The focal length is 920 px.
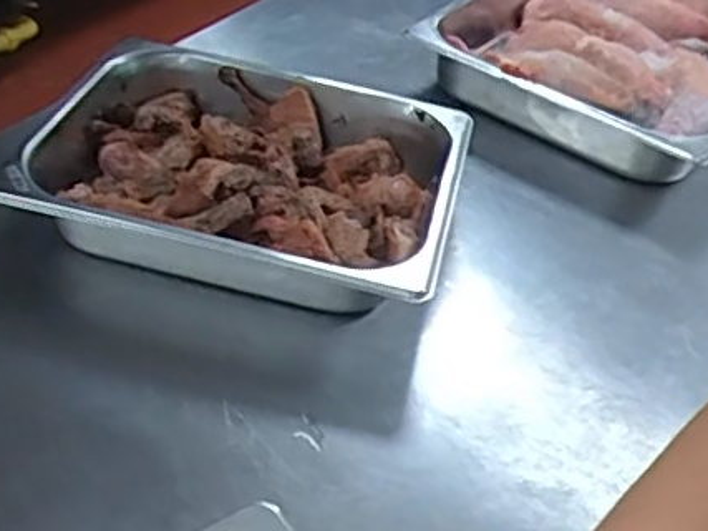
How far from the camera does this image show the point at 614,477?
59.4 cm

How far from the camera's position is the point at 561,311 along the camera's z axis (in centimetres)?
72.3

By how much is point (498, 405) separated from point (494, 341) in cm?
6.3

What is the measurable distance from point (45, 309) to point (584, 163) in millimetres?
513

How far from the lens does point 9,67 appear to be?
2102 millimetres

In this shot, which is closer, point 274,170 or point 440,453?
point 440,453

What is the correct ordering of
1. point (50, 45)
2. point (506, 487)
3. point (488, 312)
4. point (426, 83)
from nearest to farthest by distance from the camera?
point (506, 487) → point (488, 312) → point (426, 83) → point (50, 45)

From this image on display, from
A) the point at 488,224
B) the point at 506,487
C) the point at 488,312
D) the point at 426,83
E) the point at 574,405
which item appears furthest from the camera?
the point at 426,83

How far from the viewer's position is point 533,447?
0.607 meters

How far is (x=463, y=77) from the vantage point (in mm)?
908

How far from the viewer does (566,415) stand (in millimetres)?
630

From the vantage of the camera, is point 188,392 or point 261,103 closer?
point 188,392

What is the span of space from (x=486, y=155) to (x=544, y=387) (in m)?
0.287

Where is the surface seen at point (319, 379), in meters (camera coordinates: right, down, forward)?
(-0.024, 0.077, 0.625)

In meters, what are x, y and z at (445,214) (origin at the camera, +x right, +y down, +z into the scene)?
(0.068, -0.038, 0.687)

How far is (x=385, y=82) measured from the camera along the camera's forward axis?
3.152 ft

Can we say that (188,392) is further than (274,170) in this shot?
No

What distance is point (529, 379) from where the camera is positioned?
0.652 metres

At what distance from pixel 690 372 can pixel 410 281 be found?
0.721 feet

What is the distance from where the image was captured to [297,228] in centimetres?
68.1

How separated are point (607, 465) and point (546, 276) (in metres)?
0.197

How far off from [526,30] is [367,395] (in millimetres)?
553

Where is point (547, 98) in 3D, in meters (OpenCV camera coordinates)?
(0.182, -0.157, 0.871)
